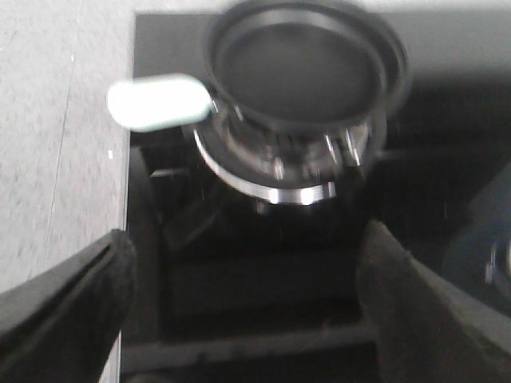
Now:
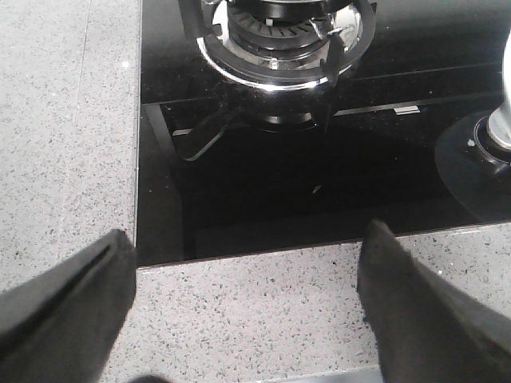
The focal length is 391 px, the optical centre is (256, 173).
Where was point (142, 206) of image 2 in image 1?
[126, 350]
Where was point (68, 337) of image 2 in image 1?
on the gripper
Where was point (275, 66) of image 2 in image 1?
[281, 173]
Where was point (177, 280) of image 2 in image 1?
out of view
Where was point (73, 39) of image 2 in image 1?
[50, 119]
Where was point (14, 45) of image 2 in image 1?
out of view
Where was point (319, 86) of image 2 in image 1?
[328, 197]
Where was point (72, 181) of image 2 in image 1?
hidden
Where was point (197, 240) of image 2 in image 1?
out of view
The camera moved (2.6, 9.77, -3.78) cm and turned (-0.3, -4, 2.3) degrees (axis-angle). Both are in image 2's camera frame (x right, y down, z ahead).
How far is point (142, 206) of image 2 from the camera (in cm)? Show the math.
Same point in image 1: (126, 350)
Lens distortion: small
Without the rotation = (126, 350) rotated by (0.3, 4, -2.3) degrees = (163, 349)
Disparity in y = 349 - 206 = 143 px
Pixels from centre = 349 - 173 = 176 px
Depth = (focal length * move down - pixels from centre * move ahead) / disparity = (391 * 9.77 - 176 * (-3.78)) / 143 = (3820.07 - (-665.28)) / 143 = 4485.35 / 143 = 31.4 cm
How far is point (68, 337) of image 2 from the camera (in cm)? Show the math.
Same point in image 1: it moves with the camera, so can't triangulate
Depth ≈ 7.5 cm
